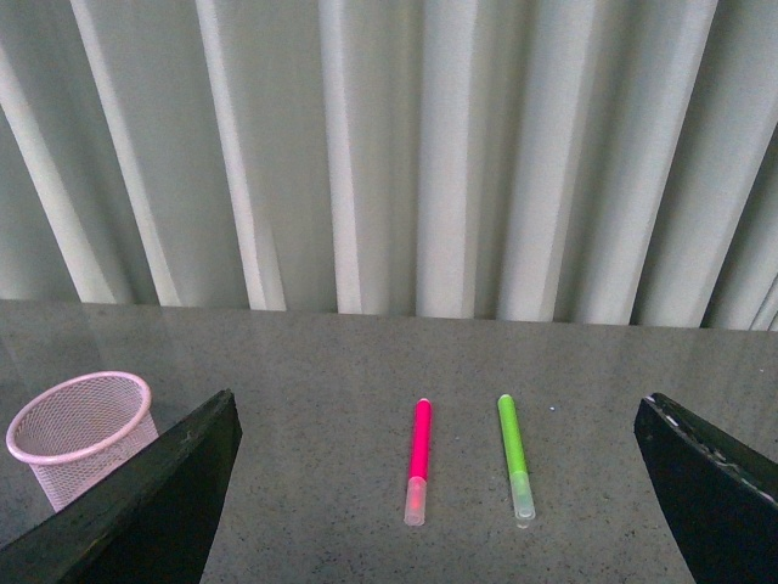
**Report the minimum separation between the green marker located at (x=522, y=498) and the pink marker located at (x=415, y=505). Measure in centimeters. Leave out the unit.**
7

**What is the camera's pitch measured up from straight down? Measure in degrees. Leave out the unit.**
62

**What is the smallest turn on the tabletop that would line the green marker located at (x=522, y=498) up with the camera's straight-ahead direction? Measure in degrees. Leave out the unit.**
5

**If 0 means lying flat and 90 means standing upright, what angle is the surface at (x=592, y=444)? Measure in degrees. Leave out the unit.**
0

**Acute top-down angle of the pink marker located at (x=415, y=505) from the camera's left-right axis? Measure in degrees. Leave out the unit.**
83

